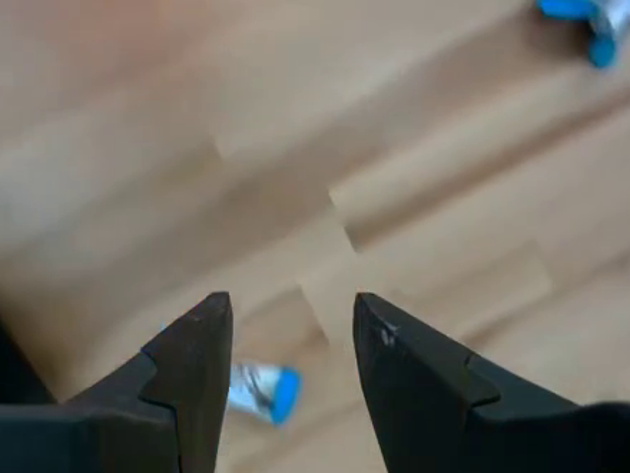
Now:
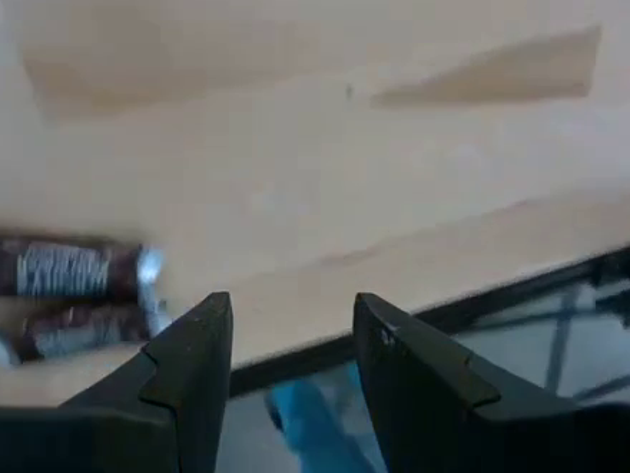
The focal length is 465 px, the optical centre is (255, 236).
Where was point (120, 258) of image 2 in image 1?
out of view
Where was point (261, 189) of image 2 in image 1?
out of view
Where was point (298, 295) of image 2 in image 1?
out of view
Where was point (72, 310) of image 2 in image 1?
out of view
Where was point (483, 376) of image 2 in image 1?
on the gripper
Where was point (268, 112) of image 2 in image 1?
out of view
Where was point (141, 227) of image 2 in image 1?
out of view
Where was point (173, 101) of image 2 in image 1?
out of view
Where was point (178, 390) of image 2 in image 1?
on the gripper
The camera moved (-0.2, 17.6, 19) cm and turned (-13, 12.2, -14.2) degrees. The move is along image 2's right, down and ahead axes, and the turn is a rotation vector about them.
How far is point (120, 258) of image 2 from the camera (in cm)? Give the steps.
In image 1: out of view, so can't triangulate
Depth by eye: about 19.3 cm
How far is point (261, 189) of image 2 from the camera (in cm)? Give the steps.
In image 1: out of view, so can't triangulate
Depth by eye: about 20.6 cm
